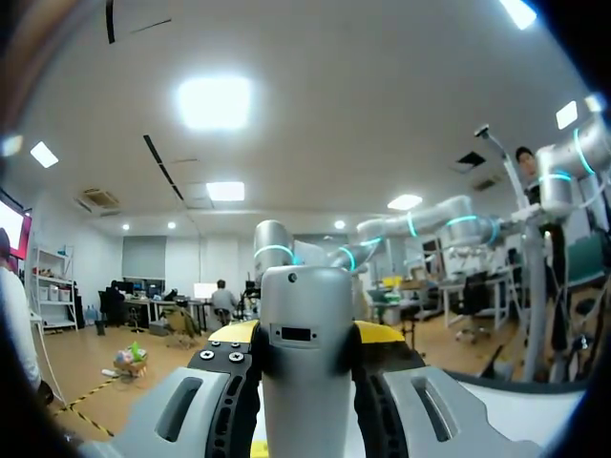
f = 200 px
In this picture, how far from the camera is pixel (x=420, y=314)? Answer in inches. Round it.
Approximately 142 in
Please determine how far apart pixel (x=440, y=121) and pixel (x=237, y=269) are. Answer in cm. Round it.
Approximately 485 cm
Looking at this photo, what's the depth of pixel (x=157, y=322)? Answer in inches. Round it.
Approximately 125 in
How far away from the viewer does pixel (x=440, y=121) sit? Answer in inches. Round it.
Approximately 67 in
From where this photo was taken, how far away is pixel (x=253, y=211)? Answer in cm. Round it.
Approximately 389 cm
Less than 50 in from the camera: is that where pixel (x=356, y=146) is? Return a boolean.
False
